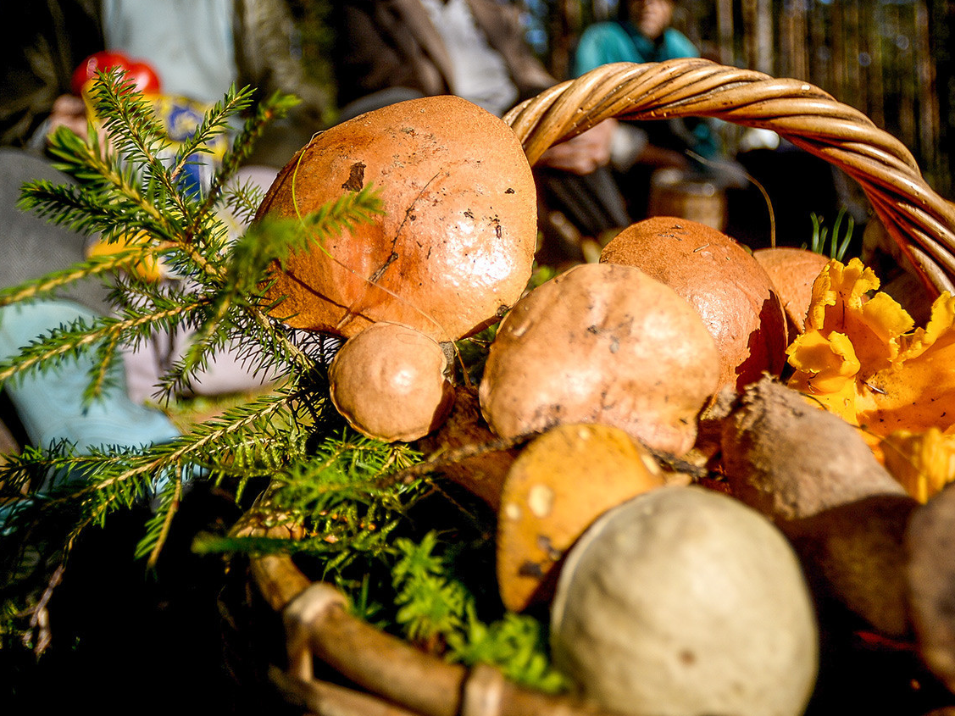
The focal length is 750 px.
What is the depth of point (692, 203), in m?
2.191
